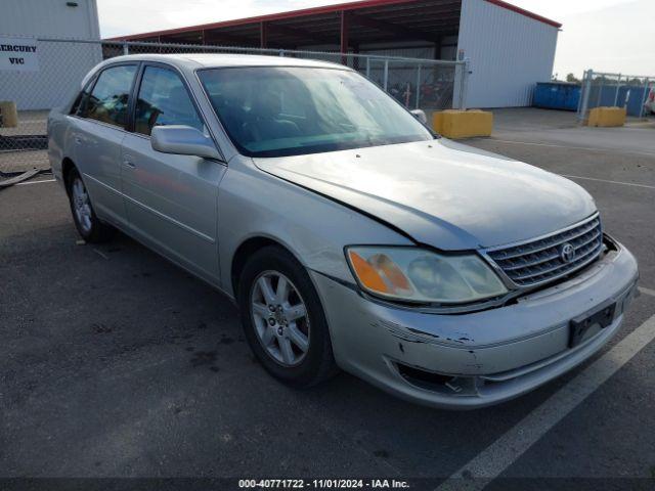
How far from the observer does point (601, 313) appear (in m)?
2.36

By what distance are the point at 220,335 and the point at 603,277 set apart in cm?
216

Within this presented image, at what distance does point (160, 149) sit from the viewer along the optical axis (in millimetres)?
2852

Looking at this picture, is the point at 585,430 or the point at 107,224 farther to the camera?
the point at 107,224

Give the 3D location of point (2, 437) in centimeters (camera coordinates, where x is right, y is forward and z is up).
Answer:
(-144, 231, -85)

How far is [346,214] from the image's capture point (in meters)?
2.27

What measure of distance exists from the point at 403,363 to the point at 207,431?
3.21 ft

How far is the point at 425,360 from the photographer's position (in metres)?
2.00

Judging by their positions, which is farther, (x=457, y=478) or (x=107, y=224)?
(x=107, y=224)

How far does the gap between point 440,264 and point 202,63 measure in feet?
7.08

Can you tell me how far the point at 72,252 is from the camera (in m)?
4.69

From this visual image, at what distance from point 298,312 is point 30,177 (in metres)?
6.78

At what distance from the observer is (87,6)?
19.2 meters

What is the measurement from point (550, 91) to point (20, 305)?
3208 cm

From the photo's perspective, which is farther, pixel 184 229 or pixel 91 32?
pixel 91 32

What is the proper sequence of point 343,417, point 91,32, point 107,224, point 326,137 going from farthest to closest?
point 91,32 → point 107,224 → point 326,137 → point 343,417

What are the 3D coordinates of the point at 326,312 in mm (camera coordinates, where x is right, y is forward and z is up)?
(-2, 2266, -291)

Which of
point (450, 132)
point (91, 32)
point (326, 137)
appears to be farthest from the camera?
point (91, 32)

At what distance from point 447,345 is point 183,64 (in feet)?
8.16

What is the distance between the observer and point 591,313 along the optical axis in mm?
2283

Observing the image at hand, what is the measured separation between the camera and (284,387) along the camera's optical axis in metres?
2.70

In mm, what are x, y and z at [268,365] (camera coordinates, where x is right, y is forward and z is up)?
(-310, 2750, -634)

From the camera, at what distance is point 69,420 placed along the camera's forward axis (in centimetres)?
243
